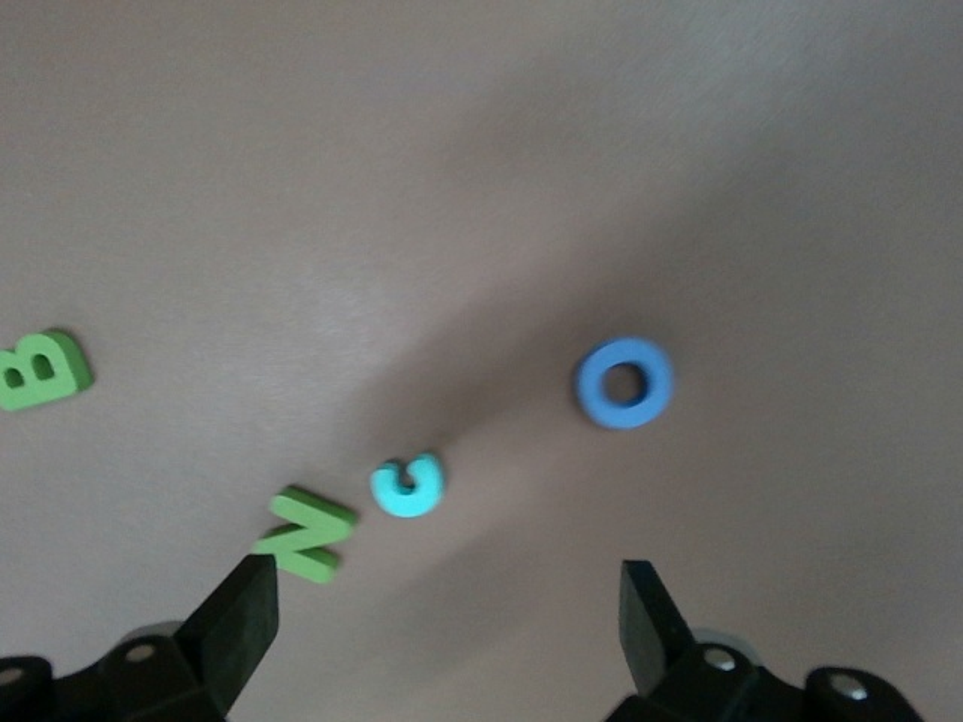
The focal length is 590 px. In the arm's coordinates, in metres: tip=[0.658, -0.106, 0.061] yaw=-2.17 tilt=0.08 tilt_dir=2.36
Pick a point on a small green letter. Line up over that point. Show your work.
Small green letter: pixel (45, 369)
Spot straight below the gripper: (462, 500)
Gap right in the picture ≈ -0.153 m
Gap up in the picture ≈ 0.055 m
Picture right, in the arm's axes = (cos(yaw), sin(yaw)) = (cos(-2.17), sin(-2.17)) = (-0.564, -0.826)
Picture up, in the arm's axes = (-sin(yaw), cos(yaw)) = (0.826, -0.564)
Move = gap right * picture right + gap up * picture up = -0.153 * (-0.564, -0.826) + 0.055 * (0.826, -0.564) = (0.132, 0.095) m
New position = tip + move = (0.658, -0.106) + (0.132, 0.095) = (0.790, -0.011) m
Length of the move = sqrt(0.132^2 + 0.095^2) = 0.163 m
Already lined up (within 0.02 m)? 0.163 >= 0.02, so no
